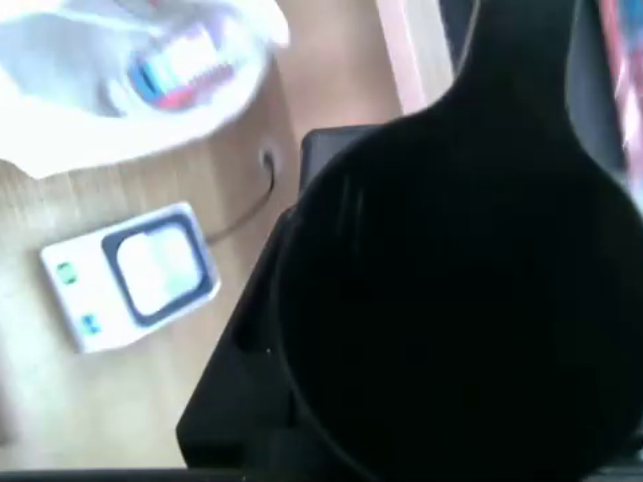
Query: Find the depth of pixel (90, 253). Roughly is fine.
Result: 338 mm
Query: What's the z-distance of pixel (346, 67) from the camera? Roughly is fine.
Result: 659 mm
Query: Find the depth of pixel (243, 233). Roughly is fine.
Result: 571 mm
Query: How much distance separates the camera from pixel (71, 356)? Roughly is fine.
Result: 371 mm
